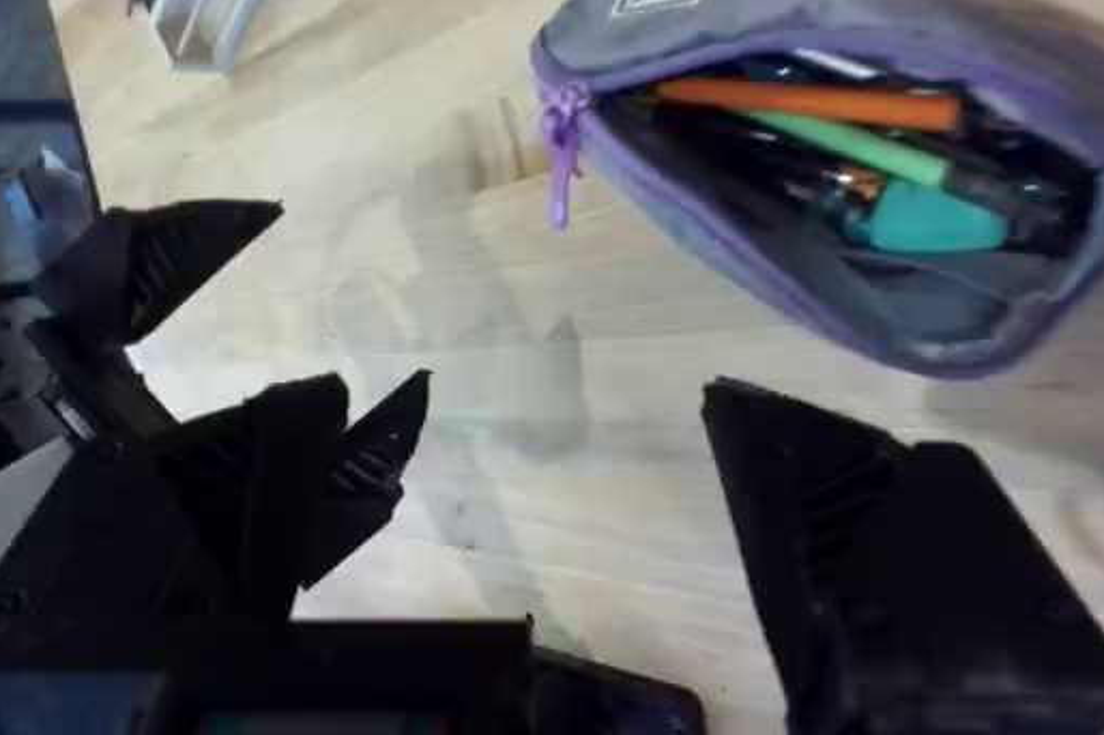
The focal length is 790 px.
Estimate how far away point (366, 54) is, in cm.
48.9
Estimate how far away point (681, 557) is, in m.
0.417
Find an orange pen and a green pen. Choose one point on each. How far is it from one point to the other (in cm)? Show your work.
Orange pen: pixel (810, 104), depth: about 26.4 cm
Green pen: pixel (853, 155), depth: about 26.7 cm
Difference across the image: about 2.3 cm
Depth difference = 26.7 - 26.4 = 0.3 cm
Total distance = sqrt(difference across the image^2 + depth difference^2) = sqrt(2.3^2 + 0.3^2) = 2.3 cm
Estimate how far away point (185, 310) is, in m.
0.748
